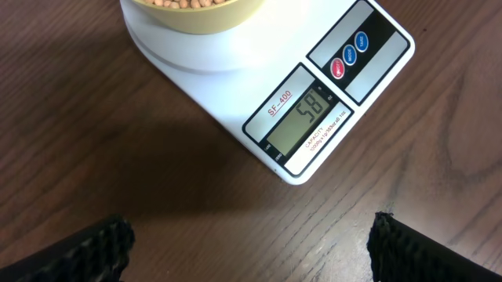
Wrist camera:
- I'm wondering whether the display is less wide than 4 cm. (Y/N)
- Y.
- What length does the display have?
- 5.1 cm.
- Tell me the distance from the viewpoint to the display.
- 18.8 cm.
